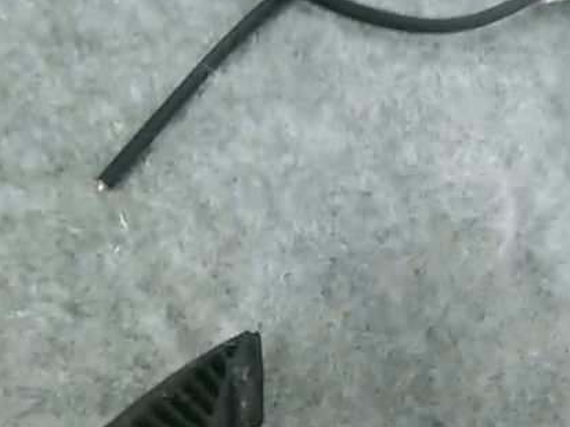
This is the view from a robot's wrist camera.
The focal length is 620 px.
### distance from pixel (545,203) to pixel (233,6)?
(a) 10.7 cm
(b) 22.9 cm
a

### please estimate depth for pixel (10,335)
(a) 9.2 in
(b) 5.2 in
b

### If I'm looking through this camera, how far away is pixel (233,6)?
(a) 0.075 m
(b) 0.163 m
b

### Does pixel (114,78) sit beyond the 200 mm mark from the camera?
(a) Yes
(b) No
b

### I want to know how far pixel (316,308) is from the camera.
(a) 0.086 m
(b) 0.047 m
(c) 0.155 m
c

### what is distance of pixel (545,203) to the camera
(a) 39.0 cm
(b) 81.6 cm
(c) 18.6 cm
c

